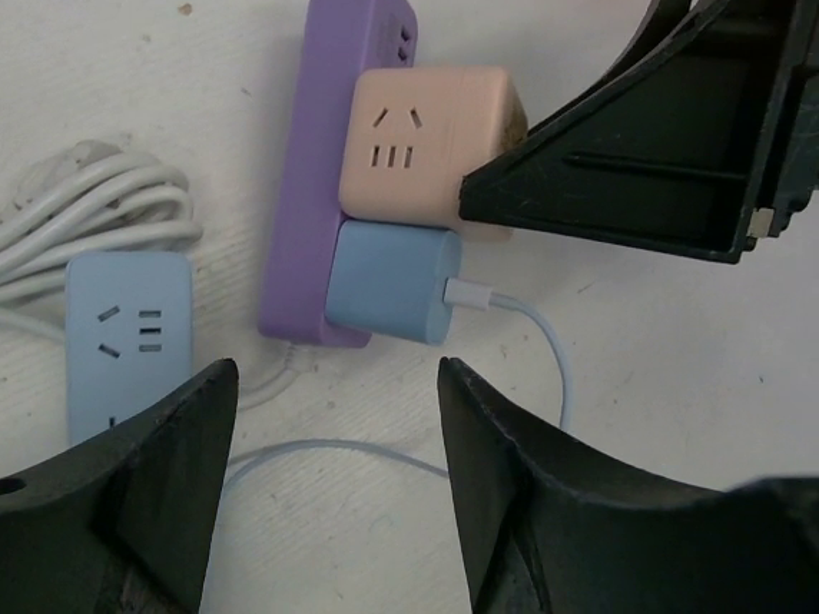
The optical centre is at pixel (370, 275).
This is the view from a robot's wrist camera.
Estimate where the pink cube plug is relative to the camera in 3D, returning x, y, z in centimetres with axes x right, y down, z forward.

1.5, -4.7, 19.8

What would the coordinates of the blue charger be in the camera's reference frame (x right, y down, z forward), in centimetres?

0.8, 0.3, 20.3

